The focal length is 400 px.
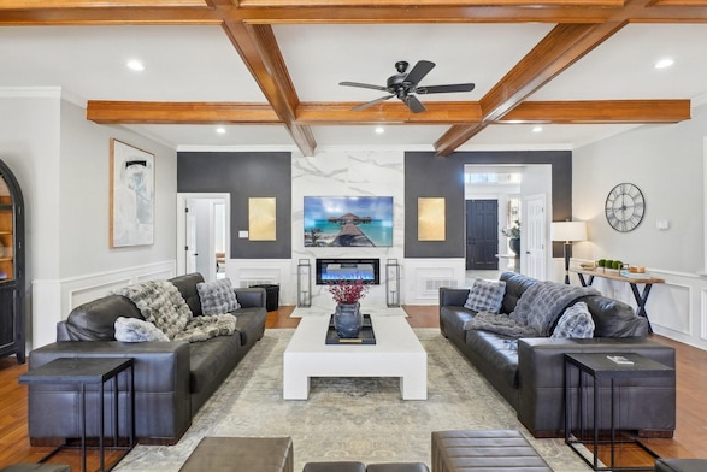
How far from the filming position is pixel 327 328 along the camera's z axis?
3787 millimetres

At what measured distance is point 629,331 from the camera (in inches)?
112

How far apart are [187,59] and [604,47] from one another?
3.49 meters

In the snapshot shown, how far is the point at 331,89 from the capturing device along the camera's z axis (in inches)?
167

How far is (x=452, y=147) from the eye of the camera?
630cm

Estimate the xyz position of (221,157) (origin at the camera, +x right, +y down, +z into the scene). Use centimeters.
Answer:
(-238, -141, 713)

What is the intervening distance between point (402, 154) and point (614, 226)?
11.4 ft

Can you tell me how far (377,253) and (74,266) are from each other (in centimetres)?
447

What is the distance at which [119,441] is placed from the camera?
7.94ft

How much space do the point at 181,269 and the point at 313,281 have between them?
238cm

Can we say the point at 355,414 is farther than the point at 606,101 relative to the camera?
No

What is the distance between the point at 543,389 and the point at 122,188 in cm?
542

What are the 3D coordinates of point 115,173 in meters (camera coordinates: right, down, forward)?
(-3.11, -0.81, 5.16)

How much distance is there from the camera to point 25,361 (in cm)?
401

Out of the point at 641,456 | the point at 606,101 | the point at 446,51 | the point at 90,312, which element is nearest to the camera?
the point at 641,456

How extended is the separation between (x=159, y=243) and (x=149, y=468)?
15.9ft

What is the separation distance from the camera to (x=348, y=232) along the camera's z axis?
7.08 m

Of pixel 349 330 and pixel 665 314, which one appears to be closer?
pixel 349 330

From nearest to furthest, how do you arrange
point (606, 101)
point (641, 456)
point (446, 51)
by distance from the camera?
point (641, 456)
point (446, 51)
point (606, 101)

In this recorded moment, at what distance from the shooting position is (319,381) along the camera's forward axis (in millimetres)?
3458

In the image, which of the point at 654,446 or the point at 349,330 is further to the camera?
the point at 349,330

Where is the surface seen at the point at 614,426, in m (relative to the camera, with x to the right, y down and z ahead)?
(1.62, 1.18, 2.44)

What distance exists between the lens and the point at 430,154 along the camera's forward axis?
7.10m
